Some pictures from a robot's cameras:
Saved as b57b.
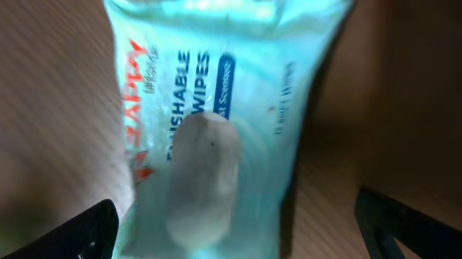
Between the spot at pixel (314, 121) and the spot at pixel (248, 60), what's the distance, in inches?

1.5

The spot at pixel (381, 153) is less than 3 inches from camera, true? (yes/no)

No.

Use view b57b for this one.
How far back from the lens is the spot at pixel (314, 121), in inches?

4.0

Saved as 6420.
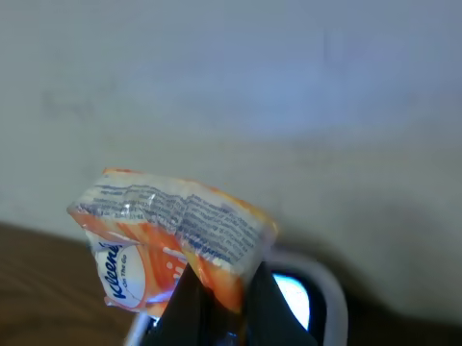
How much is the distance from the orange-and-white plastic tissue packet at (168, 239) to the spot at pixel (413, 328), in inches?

7.2

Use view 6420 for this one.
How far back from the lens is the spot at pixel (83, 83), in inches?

8.1

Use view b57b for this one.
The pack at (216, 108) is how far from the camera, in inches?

3.9

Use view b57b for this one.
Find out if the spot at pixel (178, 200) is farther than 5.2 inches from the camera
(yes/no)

No.

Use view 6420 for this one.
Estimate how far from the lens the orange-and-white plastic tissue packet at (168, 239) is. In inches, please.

3.5

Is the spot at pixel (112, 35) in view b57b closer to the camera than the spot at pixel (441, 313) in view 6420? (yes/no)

Yes.

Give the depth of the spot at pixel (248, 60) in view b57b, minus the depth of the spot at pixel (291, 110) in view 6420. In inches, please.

-2.7

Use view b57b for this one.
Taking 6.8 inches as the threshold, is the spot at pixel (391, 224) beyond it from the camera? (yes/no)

No.

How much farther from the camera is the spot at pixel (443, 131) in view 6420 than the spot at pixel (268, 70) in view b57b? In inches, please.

1.8

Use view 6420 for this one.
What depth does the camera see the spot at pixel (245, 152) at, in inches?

7.3

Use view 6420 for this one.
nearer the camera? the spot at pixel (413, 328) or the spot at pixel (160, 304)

spot at pixel (160, 304)

